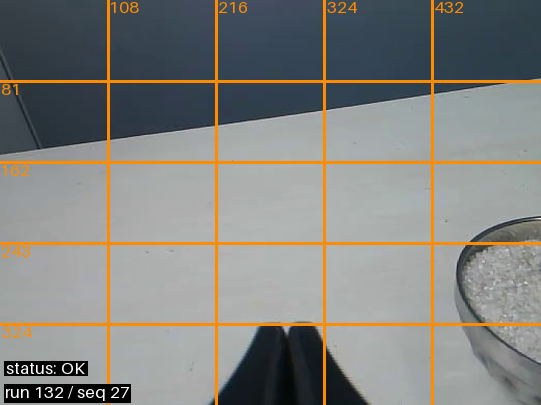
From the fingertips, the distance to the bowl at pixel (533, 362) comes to 20.3 centimeters.
